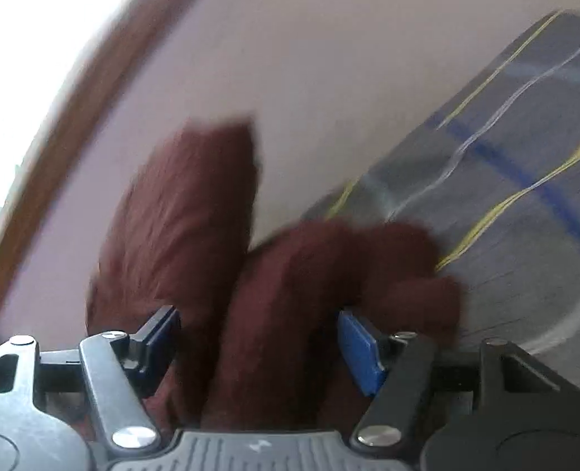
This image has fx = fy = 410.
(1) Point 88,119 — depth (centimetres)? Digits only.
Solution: 64.6
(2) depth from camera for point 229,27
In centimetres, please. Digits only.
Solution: 55.1
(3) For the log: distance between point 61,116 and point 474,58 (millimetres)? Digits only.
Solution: 681
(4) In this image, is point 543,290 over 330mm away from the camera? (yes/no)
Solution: No.
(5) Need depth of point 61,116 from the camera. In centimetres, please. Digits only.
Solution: 65.0
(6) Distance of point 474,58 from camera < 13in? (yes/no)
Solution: No.
